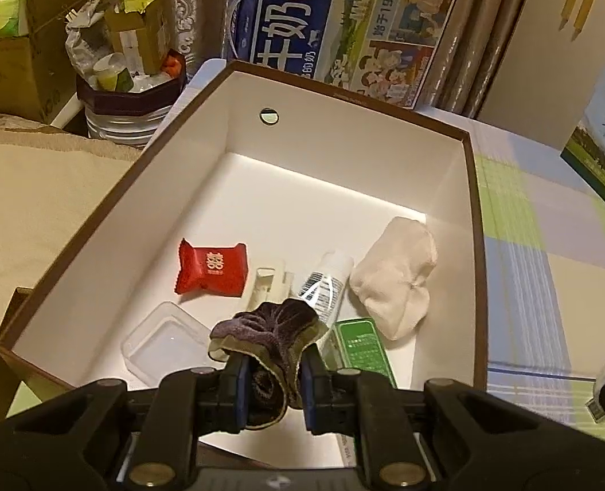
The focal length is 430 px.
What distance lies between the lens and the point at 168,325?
0.322 metres

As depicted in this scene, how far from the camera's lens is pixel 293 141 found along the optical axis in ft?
1.467

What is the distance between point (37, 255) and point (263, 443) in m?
0.587

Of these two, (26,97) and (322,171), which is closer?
(322,171)

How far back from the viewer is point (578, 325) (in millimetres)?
407

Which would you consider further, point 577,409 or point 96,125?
point 96,125

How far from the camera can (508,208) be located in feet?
1.703

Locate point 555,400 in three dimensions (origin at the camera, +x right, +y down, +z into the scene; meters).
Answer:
(0.246, 0.147, 0.340)

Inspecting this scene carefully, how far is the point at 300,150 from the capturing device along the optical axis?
453mm

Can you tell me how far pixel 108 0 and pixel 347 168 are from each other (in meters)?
0.883

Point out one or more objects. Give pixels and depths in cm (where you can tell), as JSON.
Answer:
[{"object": "full bin", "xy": [122, 74], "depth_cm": 91.5}, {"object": "white rolled sock", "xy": [397, 275], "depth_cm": 33.4}, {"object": "green packet", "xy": [362, 352], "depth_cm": 27.6}, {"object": "dark purple cloth", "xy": [268, 337], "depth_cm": 13.6}, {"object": "clear plastic lid", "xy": [162, 346]}, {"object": "white tube", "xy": [324, 282], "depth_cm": 35.5}]

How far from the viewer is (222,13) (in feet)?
4.659

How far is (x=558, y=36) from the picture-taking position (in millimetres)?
919

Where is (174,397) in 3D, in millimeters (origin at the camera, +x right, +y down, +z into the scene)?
(-28, 33, 86)

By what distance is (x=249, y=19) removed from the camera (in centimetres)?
44.0

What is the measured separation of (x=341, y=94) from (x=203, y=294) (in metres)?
0.227

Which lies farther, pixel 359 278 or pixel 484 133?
pixel 484 133

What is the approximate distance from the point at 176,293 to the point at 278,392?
0.740 ft
